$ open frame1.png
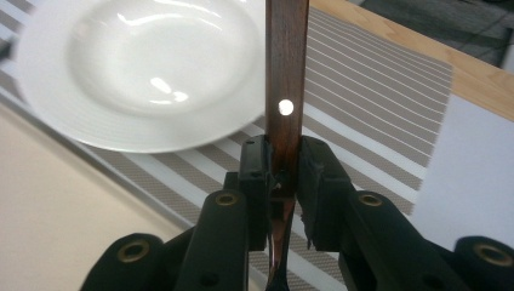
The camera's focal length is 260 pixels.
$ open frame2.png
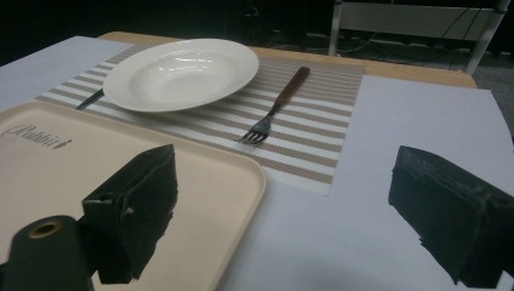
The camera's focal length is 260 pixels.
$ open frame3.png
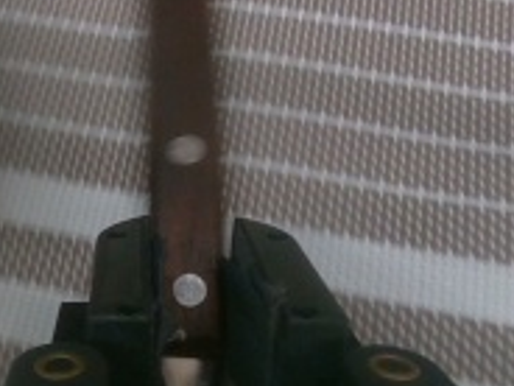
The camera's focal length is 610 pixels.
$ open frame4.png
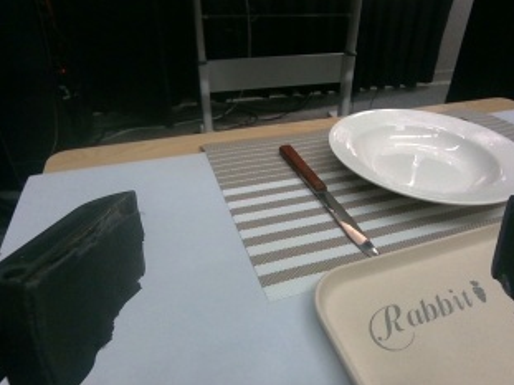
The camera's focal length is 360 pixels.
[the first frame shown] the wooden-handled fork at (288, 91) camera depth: 82 mm
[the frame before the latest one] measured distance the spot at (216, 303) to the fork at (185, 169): 21 mm
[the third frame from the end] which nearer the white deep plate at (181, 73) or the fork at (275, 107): The fork
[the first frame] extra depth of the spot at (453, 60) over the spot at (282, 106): 219 mm
